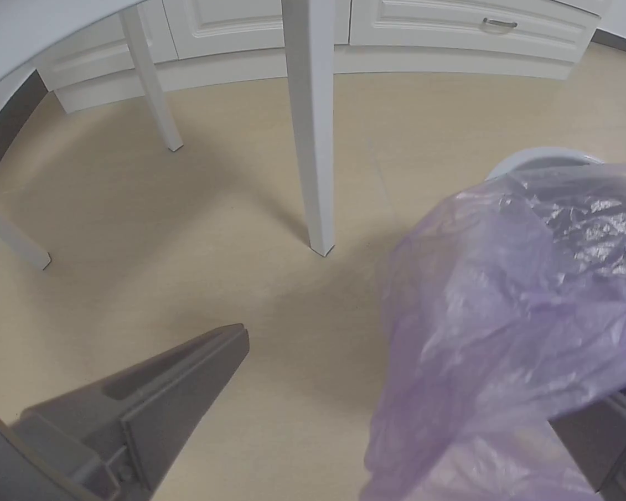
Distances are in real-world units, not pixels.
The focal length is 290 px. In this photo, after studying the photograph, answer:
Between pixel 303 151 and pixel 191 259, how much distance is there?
26.9cm

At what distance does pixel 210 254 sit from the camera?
0.425 m

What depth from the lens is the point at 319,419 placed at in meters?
0.318

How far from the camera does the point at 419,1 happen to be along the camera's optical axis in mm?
448

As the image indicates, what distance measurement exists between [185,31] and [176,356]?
0.686 meters

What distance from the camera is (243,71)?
610 mm

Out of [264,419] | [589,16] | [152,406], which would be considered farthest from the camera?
[589,16]

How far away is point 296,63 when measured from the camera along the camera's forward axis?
0.166m

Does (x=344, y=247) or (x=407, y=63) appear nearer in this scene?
(x=344, y=247)

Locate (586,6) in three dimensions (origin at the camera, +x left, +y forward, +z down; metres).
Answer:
(-0.740, 0.365, -0.654)

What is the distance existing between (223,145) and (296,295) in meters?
0.330

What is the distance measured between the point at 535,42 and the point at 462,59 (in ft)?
0.788

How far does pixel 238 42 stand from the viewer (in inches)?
21.06

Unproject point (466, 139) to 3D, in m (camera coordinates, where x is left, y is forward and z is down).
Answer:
(-0.314, 0.503, -0.225)

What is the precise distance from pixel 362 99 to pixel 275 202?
335 millimetres

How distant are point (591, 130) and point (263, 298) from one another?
91.0 centimetres

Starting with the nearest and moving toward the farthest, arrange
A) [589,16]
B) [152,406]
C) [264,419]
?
1. [152,406]
2. [264,419]
3. [589,16]

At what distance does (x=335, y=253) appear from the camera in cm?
41.1

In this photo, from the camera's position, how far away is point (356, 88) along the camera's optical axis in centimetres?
60.1

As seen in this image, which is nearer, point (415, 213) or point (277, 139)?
point (415, 213)

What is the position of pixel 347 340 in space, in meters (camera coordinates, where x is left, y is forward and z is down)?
(-0.040, 0.356, 0.113)

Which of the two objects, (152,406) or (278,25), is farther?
(278,25)

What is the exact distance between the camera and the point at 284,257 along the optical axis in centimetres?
41.5
